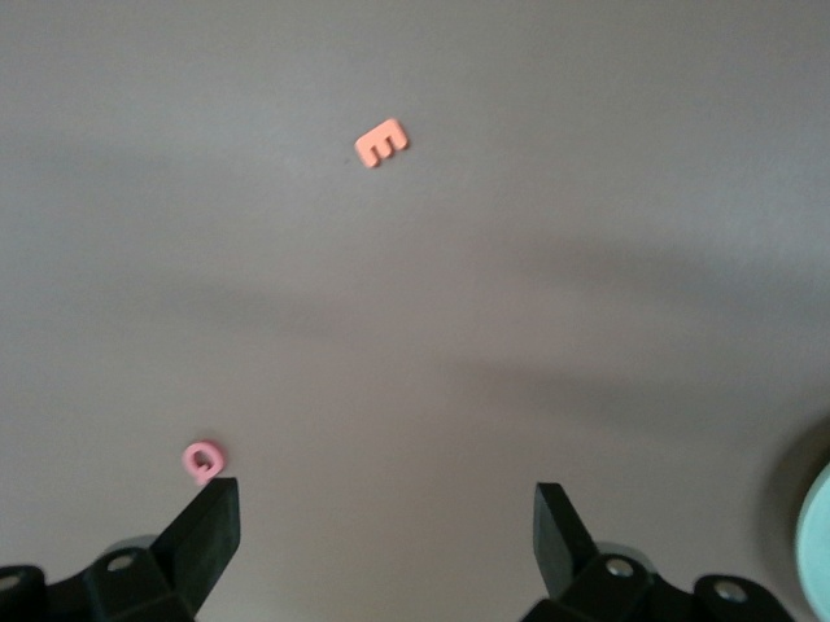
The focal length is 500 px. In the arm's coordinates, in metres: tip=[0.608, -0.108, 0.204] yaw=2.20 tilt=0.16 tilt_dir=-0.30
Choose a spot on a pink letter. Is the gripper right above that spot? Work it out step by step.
Pink letter: pixel (201, 459)
Where the gripper would land: (443, 347)
Offset right in the picture ≈ -0.205 m
Offset up in the picture ≈ -0.100 m
Picture right, in the arm's axes = (cos(yaw), sin(yaw)) = (cos(2.20), sin(2.20)) = (-0.589, 0.808)
Picture up, in the arm's axes = (-sin(yaw), cos(yaw)) = (-0.808, -0.589)
Move = offset right × picture right + offset up × picture up = -0.205 × (-0.589, 0.808) + (-0.100) × (-0.808, -0.589) = (0.202, -0.107) m
New position = tip + move = (0.608, -0.108) + (0.202, -0.107) = (0.810, -0.215) m
Distance to move = √(0.202² + (-0.107)²) = 0.229 m
Lined up (within 0.02 m)? 0.229 ≥ 0.02, so no
